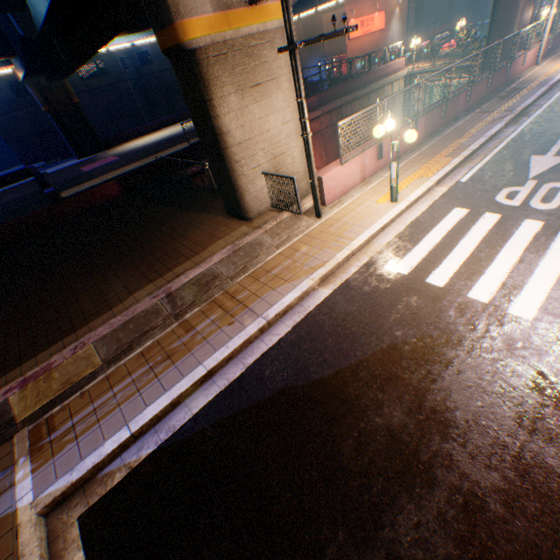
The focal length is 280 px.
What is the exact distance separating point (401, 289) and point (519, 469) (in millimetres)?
3308

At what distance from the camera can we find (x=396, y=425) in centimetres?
395

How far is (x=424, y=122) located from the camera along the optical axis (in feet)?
36.4

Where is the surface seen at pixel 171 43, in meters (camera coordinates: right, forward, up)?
(-2.51, 6.52, 5.51)

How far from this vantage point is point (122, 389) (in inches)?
207

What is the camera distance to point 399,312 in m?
5.43

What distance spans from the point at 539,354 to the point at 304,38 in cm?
4173

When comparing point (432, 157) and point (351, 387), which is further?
point (432, 157)

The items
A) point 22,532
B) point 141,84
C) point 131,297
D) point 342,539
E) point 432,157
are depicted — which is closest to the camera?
point 342,539

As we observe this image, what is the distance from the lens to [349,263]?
6.89 m

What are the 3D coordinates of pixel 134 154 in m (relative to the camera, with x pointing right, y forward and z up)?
(-12.76, 24.52, 10.99)

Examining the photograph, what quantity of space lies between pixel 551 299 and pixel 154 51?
172ft

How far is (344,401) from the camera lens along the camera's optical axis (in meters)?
4.37

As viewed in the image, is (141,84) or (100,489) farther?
(141,84)

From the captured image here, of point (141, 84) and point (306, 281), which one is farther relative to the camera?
point (141, 84)

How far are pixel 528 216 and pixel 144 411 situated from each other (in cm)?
933

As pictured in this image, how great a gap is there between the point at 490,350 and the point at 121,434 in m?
6.11

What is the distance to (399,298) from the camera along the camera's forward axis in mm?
5703

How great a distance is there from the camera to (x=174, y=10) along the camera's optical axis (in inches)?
234

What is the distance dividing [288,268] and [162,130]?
3417 cm

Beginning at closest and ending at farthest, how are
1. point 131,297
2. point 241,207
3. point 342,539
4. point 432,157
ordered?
1. point 342,539
2. point 131,297
3. point 241,207
4. point 432,157

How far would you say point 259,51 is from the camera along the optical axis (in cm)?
733

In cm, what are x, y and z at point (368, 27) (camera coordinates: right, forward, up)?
(996, 3139, 2830)
